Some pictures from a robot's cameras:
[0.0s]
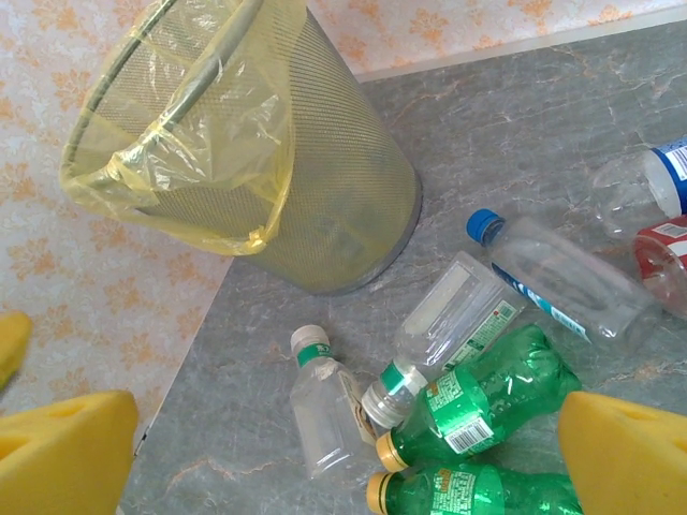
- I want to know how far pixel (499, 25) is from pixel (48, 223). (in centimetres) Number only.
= 63.1
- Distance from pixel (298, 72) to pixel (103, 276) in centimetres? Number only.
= 44.9
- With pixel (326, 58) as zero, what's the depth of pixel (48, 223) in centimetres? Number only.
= 18.7
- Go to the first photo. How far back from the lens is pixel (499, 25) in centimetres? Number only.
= 52.6
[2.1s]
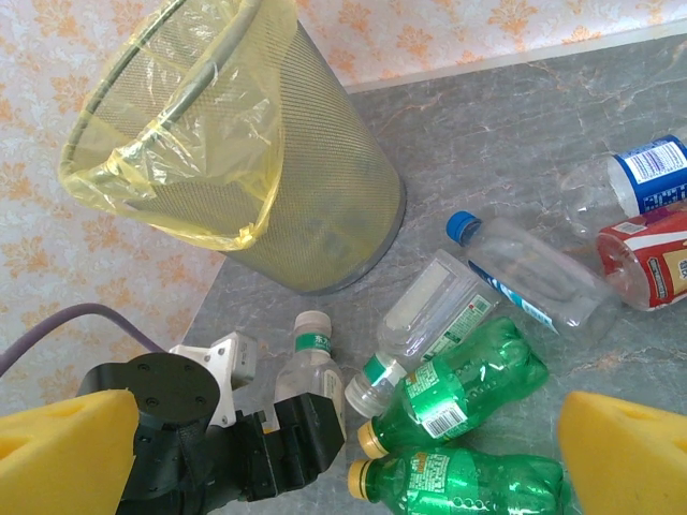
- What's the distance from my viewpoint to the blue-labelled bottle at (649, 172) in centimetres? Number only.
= 31.0
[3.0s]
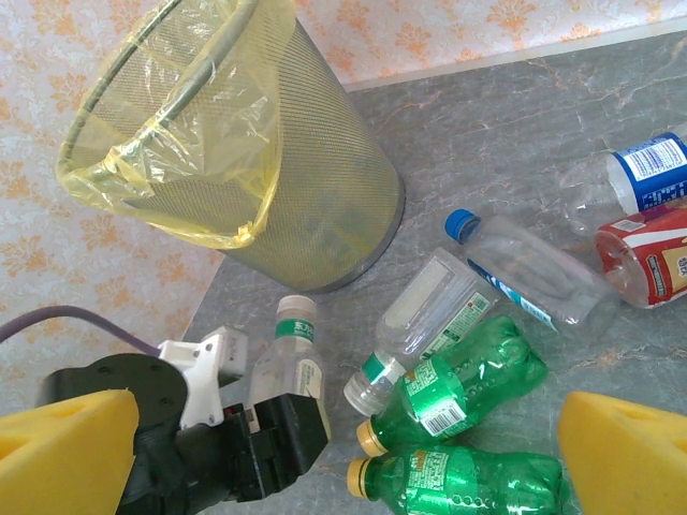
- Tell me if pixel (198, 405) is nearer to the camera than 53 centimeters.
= yes
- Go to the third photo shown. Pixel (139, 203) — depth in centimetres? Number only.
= 31.8
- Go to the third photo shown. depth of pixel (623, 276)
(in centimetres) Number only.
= 30.0
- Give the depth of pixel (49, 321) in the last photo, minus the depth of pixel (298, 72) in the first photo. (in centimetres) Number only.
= 25.3
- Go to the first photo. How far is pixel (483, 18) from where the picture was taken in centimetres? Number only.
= 52.8
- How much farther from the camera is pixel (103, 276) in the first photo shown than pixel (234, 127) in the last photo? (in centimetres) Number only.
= 29.0
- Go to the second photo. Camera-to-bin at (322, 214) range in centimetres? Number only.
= 40.7
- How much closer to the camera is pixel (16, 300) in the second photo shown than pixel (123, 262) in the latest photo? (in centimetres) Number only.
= 9.6
